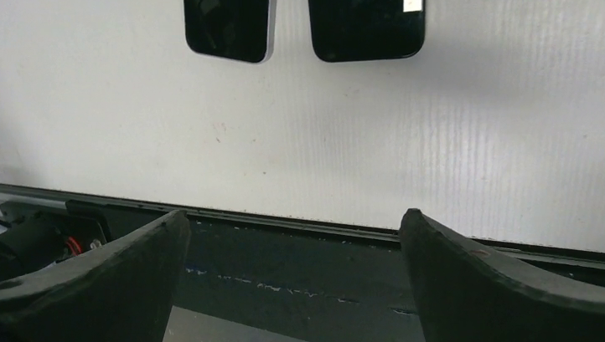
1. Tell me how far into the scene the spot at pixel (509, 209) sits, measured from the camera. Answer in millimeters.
Approximately 245 mm.
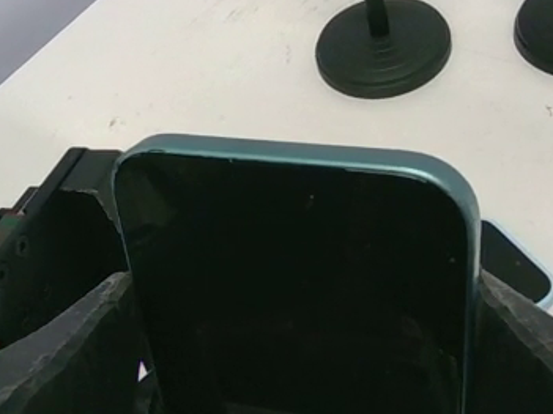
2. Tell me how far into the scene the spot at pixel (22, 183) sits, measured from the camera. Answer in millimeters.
Approximately 589 mm.
